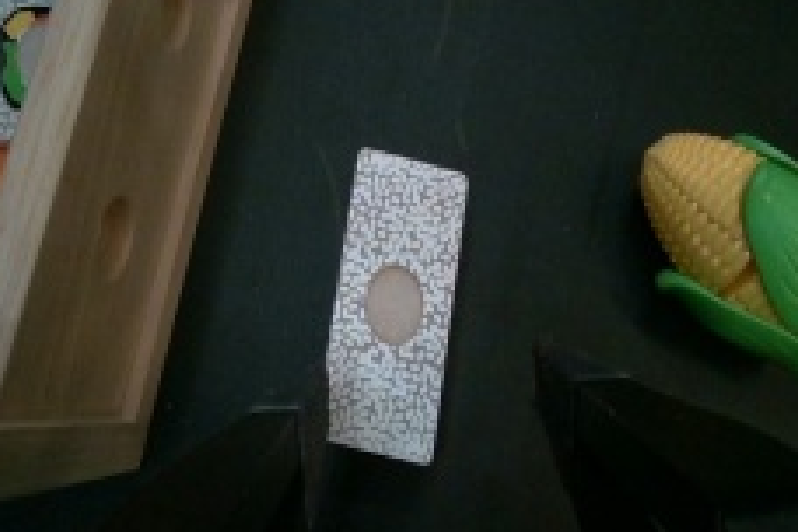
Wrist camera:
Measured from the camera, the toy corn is 16.5 centimetres away.
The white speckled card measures 3.6 centimetres across.
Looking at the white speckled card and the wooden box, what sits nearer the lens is the wooden box.
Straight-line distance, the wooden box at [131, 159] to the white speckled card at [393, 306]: 8.2 centimetres.
